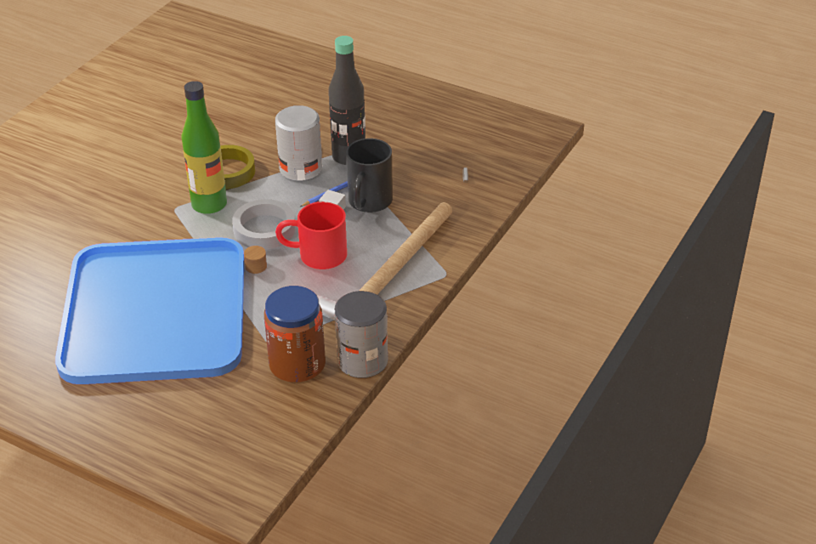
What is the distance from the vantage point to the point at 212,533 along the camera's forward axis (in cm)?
172.1

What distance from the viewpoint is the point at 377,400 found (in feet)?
9.29

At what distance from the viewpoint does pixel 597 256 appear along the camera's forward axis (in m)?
3.19

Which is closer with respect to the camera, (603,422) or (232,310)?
(603,422)

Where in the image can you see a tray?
(153, 311)

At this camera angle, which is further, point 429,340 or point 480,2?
point 480,2

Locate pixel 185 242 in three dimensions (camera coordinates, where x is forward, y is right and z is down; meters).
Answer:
(2.122, -0.356, -0.047)

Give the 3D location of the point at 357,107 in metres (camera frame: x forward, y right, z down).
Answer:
(2.231, -0.085, -0.277)

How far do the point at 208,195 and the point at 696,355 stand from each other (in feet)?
2.87

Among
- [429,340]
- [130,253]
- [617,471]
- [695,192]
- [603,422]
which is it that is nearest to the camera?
[603,422]

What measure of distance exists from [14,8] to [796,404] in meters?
2.64

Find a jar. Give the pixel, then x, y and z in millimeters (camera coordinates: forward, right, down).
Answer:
[294,333], at (1838, -157, 85)

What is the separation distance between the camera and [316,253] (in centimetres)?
207.4

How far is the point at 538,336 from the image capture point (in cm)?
297.9

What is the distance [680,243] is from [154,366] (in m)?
0.79

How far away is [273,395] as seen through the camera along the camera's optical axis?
1890 mm

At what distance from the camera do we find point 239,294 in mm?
2026

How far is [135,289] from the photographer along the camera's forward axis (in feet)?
6.75

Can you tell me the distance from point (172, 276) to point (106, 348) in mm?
176
